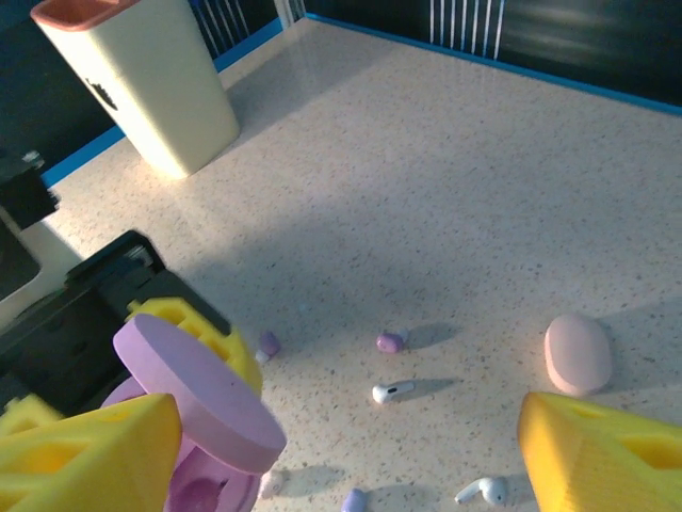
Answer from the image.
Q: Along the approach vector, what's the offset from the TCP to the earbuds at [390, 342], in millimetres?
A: 212 millimetres more.
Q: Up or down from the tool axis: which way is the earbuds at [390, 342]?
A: You'd move down.
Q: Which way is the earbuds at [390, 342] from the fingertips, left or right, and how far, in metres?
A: Estimate: 0.037 metres right.
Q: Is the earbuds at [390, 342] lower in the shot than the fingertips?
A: No.
